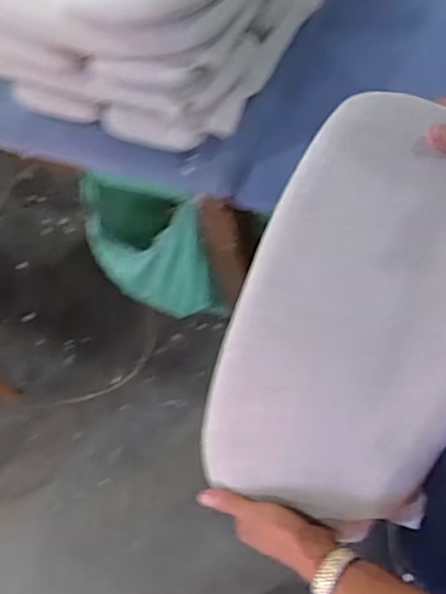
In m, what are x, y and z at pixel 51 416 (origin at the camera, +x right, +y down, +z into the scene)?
(-0.487, 0.339, 1.633)

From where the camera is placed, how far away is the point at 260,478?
1.890ft

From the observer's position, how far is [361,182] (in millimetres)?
507

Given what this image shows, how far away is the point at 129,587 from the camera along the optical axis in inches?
55.20

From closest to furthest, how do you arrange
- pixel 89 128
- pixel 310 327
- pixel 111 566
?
pixel 310 327, pixel 89 128, pixel 111 566

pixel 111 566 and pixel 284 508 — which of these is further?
pixel 111 566

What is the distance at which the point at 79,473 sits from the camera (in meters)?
1.564

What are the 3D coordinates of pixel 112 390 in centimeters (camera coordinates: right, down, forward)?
(-31.7, 26.9, 165.1)

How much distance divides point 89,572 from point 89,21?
1.268m

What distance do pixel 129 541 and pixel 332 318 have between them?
3.838 feet

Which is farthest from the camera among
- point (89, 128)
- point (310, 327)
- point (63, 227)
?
point (63, 227)

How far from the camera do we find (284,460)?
1.847 ft

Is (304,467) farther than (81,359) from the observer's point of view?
No

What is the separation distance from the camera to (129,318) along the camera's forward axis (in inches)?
70.56

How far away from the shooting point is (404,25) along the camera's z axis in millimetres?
1085

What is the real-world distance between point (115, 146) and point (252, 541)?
2.293 ft

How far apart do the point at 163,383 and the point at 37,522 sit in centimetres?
49.5

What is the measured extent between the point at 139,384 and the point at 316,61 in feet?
3.229

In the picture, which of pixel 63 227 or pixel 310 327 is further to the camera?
pixel 63 227

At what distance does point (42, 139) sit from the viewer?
3.488 feet

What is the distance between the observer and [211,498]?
1.933 ft

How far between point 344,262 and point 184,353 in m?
1.214

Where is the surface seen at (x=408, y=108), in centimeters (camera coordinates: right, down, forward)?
(17.3, -17.6, 53.8)
